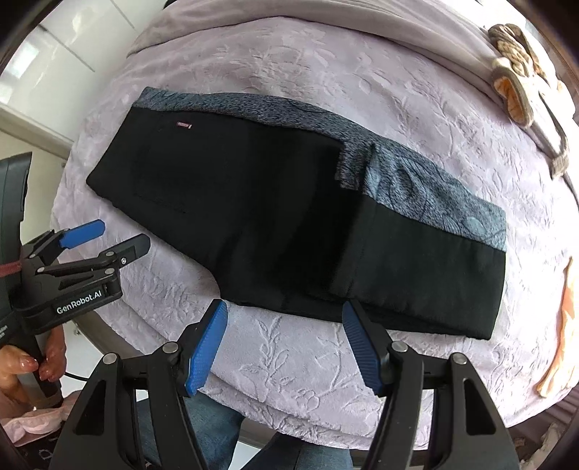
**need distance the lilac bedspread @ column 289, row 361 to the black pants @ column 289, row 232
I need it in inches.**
about 5.1 in

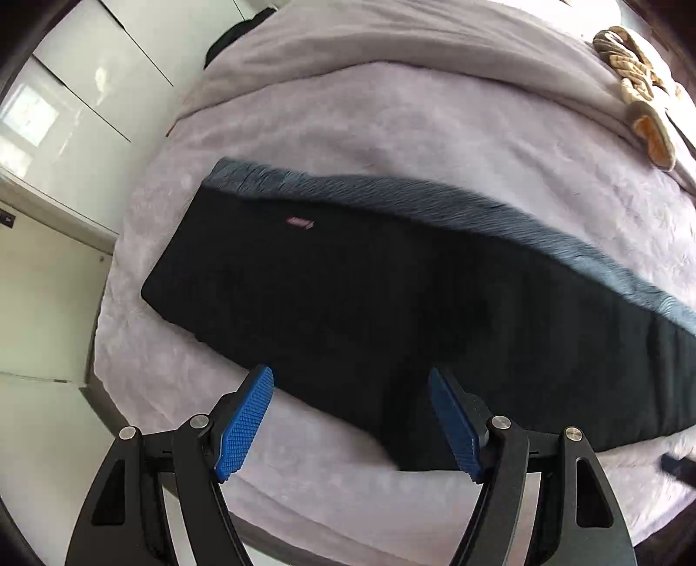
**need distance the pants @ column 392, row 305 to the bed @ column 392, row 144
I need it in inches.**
about 5.9 in

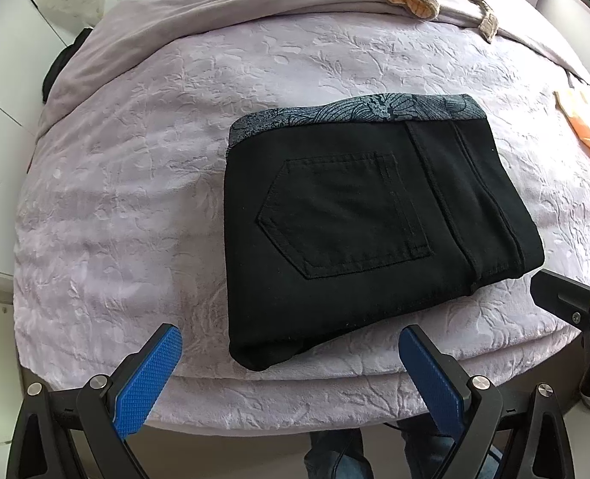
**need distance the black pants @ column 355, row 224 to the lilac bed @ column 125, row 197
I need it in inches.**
about 10.7 in

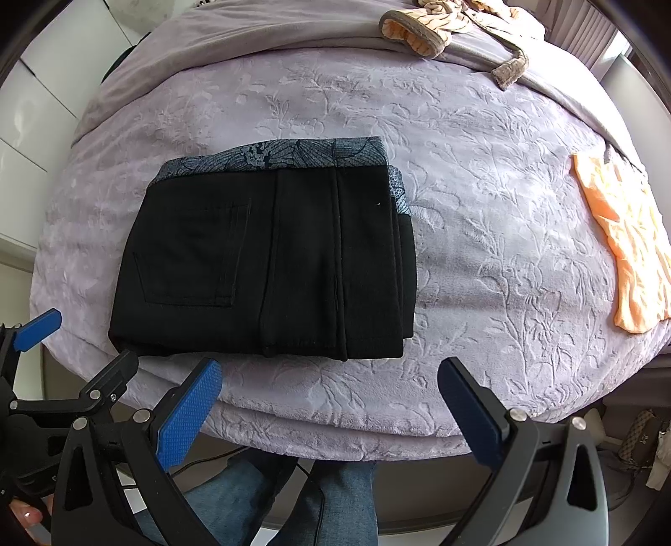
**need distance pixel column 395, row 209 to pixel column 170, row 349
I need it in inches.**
about 9.7 in

